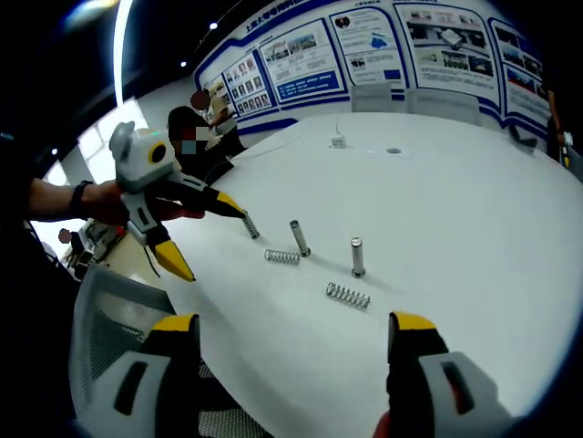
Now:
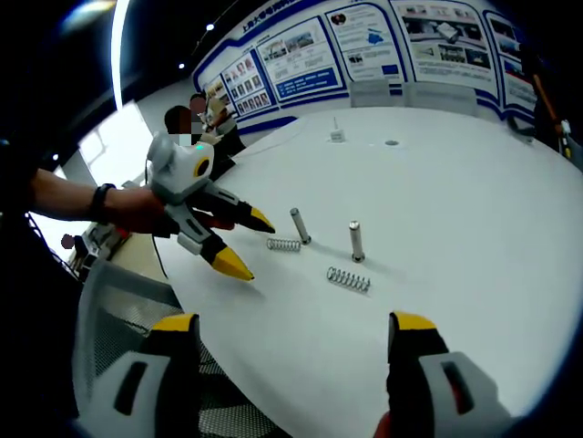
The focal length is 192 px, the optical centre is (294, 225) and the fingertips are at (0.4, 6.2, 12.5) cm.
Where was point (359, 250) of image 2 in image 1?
[360, 266]
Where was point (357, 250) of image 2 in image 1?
[358, 266]
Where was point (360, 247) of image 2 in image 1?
[361, 263]
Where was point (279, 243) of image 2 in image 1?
[277, 254]
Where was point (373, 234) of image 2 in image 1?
[374, 248]
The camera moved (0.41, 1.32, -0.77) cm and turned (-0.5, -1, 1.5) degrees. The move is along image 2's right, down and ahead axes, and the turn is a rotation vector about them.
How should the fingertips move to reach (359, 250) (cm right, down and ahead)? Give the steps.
In image 1: (360, 266)
Lens distortion: too large to triangulate
Depth ≈ 21.5 cm
Right of the camera ≈ 7.6 cm
Down from the camera ≈ 2.9 cm
From the fingertips = (right, down, depth) − fingertips = (7.6, 2.9, 21.5) − (0.4, 6.2, 12.5) = (7.2, -3.3, 9.0) cm
Between the fingers? no
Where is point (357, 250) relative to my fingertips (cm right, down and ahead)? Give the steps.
In image 1: (358, 266)
Lens distortion: too large to triangulate
Depth ≈ 21.5 cm
Right of the camera ≈ 7.3 cm
Down from the camera ≈ 2.9 cm
From the fingertips = (right, down, depth) − fingertips = (7.3, 2.9, 21.5) − (0.4, 6.2, 12.5) = (6.9, -3.3, 9.0) cm
Between the fingers? no
